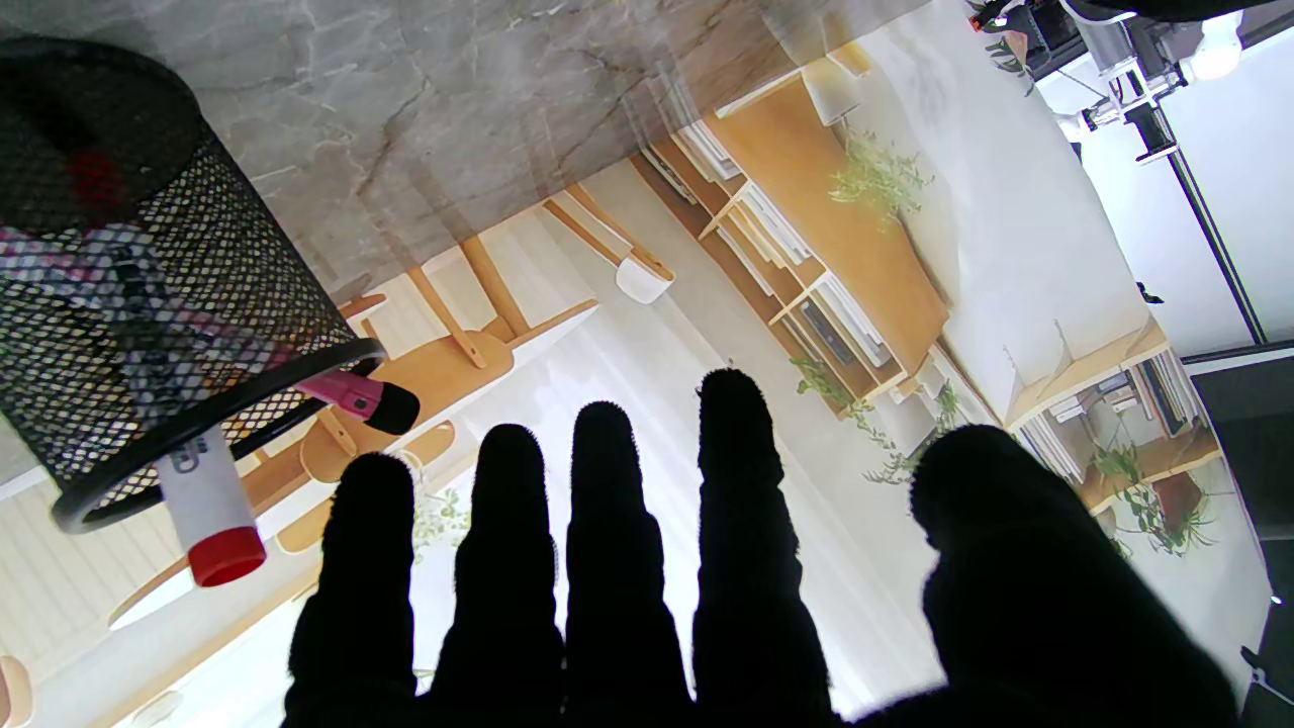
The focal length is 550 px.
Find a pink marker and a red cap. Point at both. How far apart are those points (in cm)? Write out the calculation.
Pink marker: pixel (360, 395), depth ≈ 18.3 cm
Red cap: pixel (226, 557), depth ≈ 11.5 cm
Offset across the image ≈ 3.1 cm
Depth offset = 18.3 − 11.5 = 6.8 cm
Distance = √(offset across the image² + depth offset²) = √(3.1² + 6.8²) = 7.5 cm
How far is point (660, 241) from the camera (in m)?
0.54
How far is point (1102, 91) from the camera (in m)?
1.86
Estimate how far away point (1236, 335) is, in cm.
204.2
